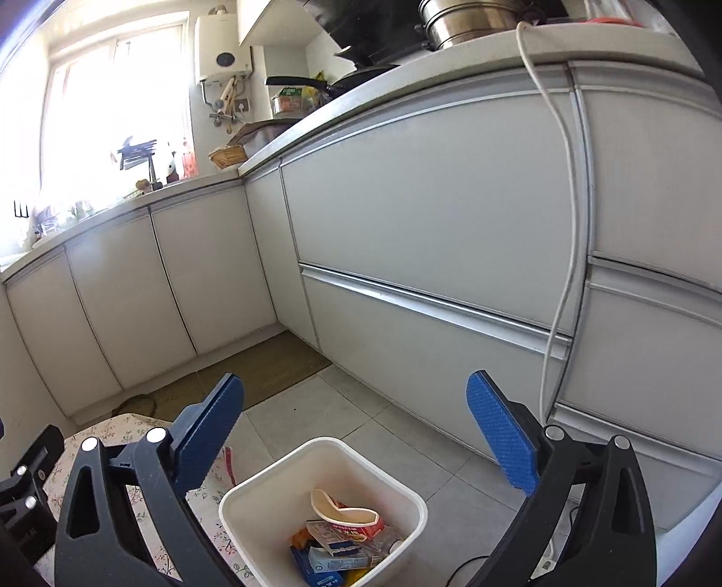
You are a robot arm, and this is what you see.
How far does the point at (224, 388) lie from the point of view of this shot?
92 millimeters
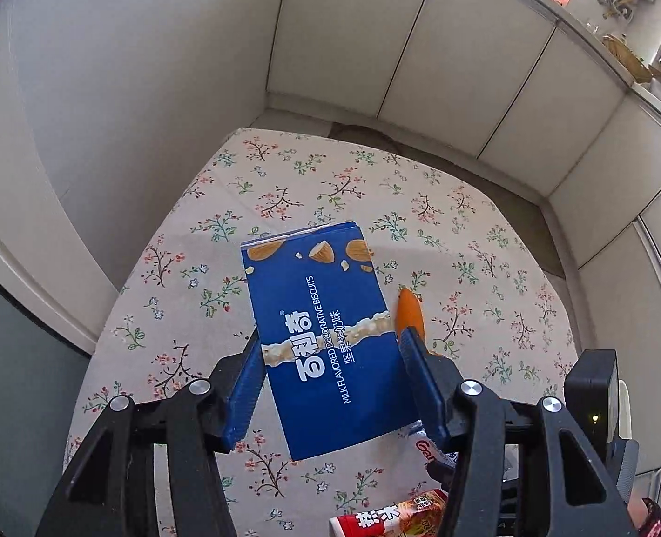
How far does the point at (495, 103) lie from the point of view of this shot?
713 millimeters
